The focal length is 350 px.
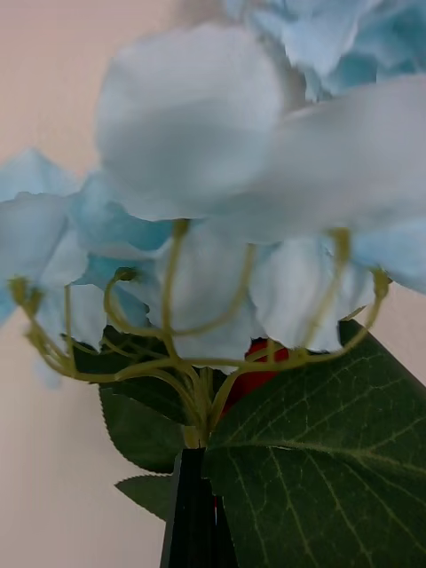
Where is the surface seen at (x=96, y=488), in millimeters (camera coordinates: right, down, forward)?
(-77, 141, 239)

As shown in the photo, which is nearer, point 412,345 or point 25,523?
point 412,345

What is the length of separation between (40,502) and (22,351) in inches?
4.55

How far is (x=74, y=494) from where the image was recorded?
24.5 centimetres

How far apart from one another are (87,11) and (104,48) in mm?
25

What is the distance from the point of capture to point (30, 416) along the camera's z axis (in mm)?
252

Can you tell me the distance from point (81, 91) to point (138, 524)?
28.0 centimetres

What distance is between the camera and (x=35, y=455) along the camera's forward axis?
254mm

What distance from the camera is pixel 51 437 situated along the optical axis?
9.74 inches

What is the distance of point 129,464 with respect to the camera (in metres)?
0.228

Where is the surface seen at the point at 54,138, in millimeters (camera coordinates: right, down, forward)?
(-98, -94, 221)

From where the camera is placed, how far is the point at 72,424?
239 millimetres

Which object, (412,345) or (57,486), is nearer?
(412,345)

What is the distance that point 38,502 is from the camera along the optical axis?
0.258m

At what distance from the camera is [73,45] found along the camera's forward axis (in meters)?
0.210

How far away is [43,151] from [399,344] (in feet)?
0.778

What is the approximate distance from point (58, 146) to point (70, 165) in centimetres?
1.5

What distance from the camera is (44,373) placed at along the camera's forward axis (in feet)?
0.798

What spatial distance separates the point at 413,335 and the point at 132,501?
202mm

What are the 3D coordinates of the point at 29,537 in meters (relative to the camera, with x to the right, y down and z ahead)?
(-0.137, 0.194, 0.265)
